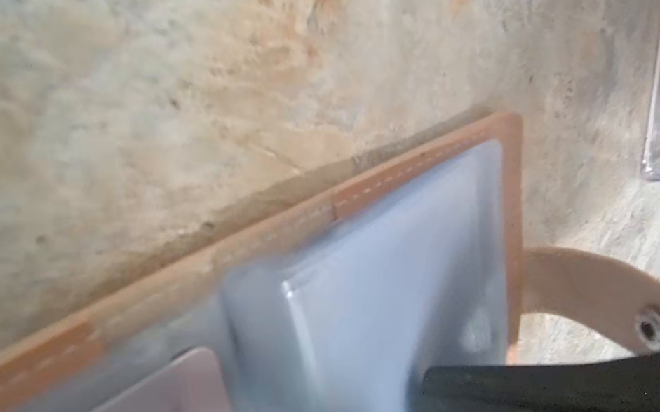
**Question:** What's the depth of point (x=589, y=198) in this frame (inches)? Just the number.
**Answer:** 6.3

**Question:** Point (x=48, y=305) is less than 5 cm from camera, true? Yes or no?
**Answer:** No

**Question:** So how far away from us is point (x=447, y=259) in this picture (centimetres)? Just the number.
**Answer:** 10.1

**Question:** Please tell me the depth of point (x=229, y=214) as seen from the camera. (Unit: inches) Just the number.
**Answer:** 2.9

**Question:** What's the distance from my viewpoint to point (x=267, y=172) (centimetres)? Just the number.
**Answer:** 7.7

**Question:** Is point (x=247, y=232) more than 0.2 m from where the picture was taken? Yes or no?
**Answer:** No

